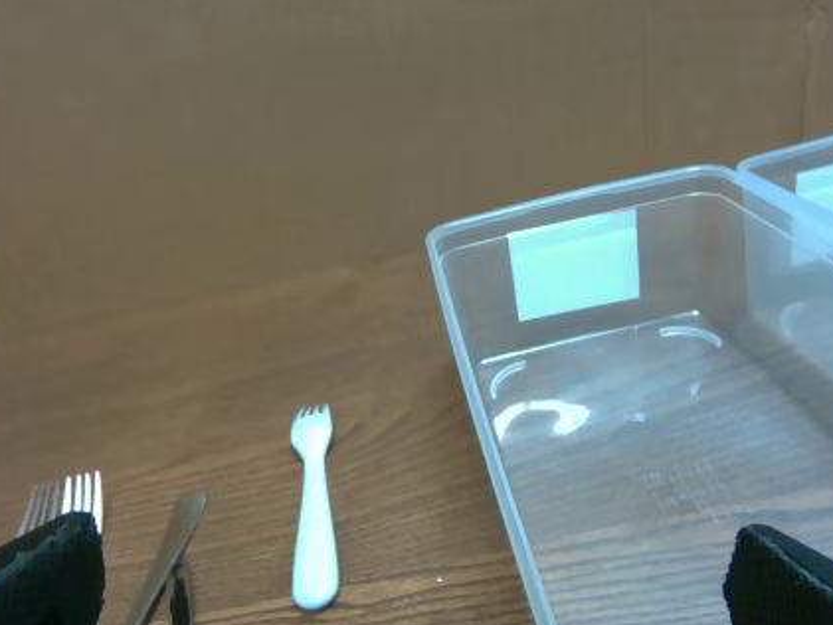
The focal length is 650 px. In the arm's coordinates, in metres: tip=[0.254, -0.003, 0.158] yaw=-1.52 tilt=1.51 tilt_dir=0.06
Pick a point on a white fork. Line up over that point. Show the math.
White fork: pixel (313, 426)
Going straight down, the gripper lands: below the picture
Offset right in the picture ~ -0.098 m
Offset up in the picture ~ 0.248 m
Picture right, in the arm's axes = (cos(yaw), sin(yaw)) = (cos(-1.52), sin(-1.52)) = (0.051, -0.999)
Picture up, in the arm's axes = (-sin(yaw), cos(yaw)) = (0.999, 0.051)
Move = offset right * picture right + offset up * picture up = -0.098 * (0.051, -0.999) + 0.248 * (0.999, 0.051) = (0.243, 0.111) m
New position = tip + move = (0.254, -0.003) + (0.243, 0.111) = (0.497, 0.108) m
Distance to move = sqrt(0.243**2 + 0.111**2) = 0.267 m
Already lined up (within 0.02 m)? 0.267 >= 0.02, so no
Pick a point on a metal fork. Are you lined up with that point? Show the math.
Metal fork: pixel (58, 497)
Going straight down, the gripper lands: below the picture
Offset right in the picture ~ -0.261 m
Offset up in the picture ~ 0.224 m
Picture right, in the arm's axes = (cos(yaw), sin(yaw)) = (cos(-1.52), sin(-1.52)) = (0.051, -0.999)
Picture up, in the arm's axes = (-sin(yaw), cos(yaw)) = (0.999, 0.051)
Move = offset right * picture right + offset up * picture up = -0.261 * (0.051, -0.999) + 0.224 * (0.999, 0.051) = (0.210, 0.272) m
New position = tip + move = (0.254, -0.003) + (0.210, 0.272) = (0.464, 0.269) m
Distance to move = sqrt(0.210**2 + 0.272**2) = 0.344 m
Lined up (within 0.02 m)? 0.344 >= 0.02, so no
